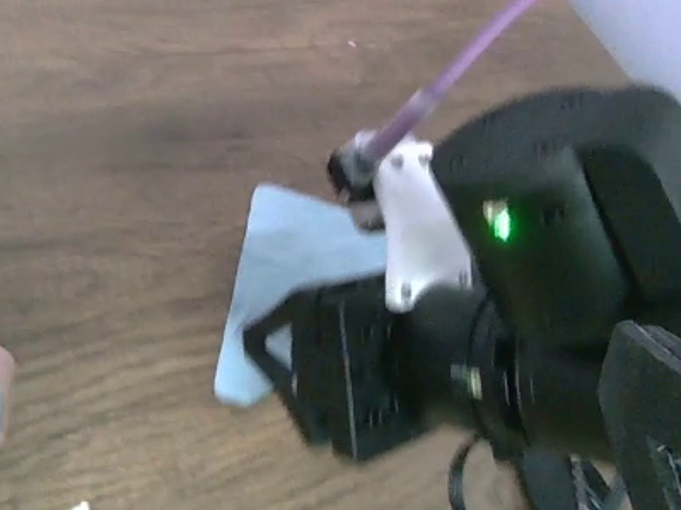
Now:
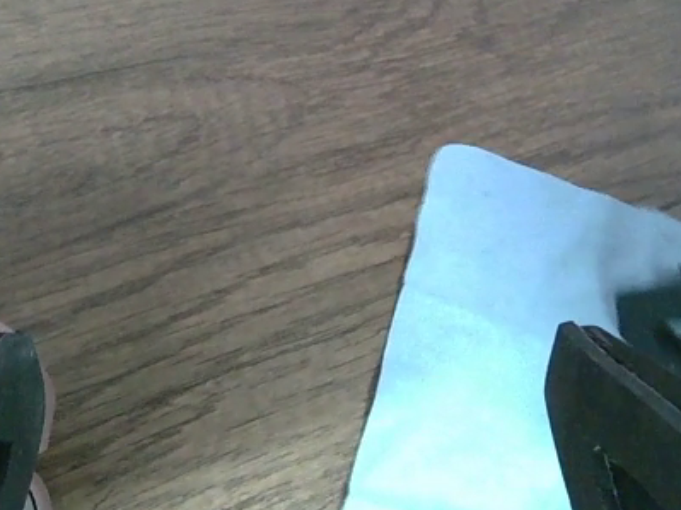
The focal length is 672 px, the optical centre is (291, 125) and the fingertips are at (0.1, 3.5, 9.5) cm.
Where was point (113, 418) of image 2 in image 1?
[30, 445]
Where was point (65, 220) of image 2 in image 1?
[15, 329]
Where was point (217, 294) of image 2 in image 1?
[99, 378]
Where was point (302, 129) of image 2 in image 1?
[161, 287]
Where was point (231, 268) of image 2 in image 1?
[108, 364]
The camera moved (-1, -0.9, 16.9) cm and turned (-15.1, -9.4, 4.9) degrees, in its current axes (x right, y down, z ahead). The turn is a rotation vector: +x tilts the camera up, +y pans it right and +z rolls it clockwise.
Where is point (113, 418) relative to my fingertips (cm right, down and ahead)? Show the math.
In image 1: (30, 445)
Lens distortion: small
Without the rotation = (30, 445) rotated by (15.1, 9.4, -4.9) degrees = (184, 253)
Disparity in y = 253 - 418 = -165 px
Pixels from centre = 253 - 125 = 128 px
Depth = (focal length * move down - pixels from centre * move ahead) / disparity = (672 * (-0.9) - 128 * 16.9) / (-165) = (-604.8 - 2163.2) / (-165) = -2768 / (-165) = 16.8 cm
Right of the camera = (x - centre x) * depth / focal length = (113 - 291) * 16.8 / 672 = -4.5 cm
Down from the camera = (y - centre y) * depth / focal length = (418 - 125) * 16.8 / 672 = 7.3 cm
Offset = (right, down, depth) - fingertips = (-4.5, 7.3, 16.8) - (0.1, 3.5, 9.5) = (-4.6, 3.8, 7.3) cm
Between the fingers? no
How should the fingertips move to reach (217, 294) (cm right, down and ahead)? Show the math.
In image 1: (99, 378)
Lens distortion: small
Without the rotation = (99, 378) rotated by (15.1, 9.4, -4.9) degrees = (235, 195)
Disparity in y = 195 - 294 = -99 px
Pixels from centre = 195 - 125 = 70 px
Depth = (focal length * move down - pixels from centre * move ahead) / disparity = (672 * (-0.9) - 70 * 16.9) / (-99) = (-604.8 - 1183) / (-99) = -1787.8 / (-99) = 18.1 cm
Right of the camera = (x - centre x) * depth / focal length = (217 - 291) * 18.1 / 672 = -2.0 cm
Down from the camera = (y - centre y) * depth / focal length = (294 - 125) * 18.1 / 672 = 4.6 cm
Offset = (right, down, depth) - fingertips = (-2.0, 4.6, 18.1) - (0.1, 3.5, 9.5) = (-2.1, 1.1, 8.6) cm
Between the fingers? no
